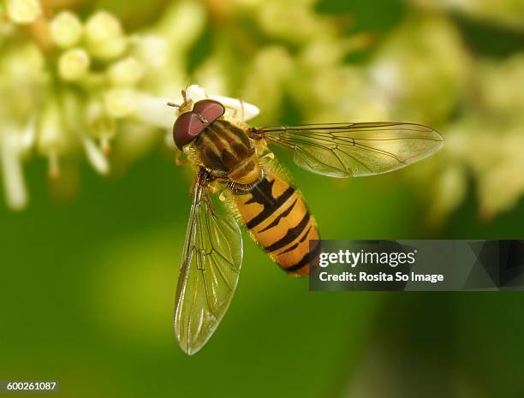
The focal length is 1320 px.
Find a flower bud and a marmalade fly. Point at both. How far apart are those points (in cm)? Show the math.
Flower bud: pixel (51, 131), depth ~ 6.6 cm
Marmalade fly: pixel (263, 196), depth ~ 6.3 cm
Difference in the image plane ~ 1.1 cm
Depth difference = 6.6 - 6.3 = 0.3 cm
Total distance = sqrt(difference in the image plane**2 + depth difference**2) = sqrt(1.1**2 + 0.3**2) = 1.1 cm
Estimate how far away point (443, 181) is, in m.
0.073
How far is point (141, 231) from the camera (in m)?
0.072
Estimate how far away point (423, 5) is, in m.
0.074
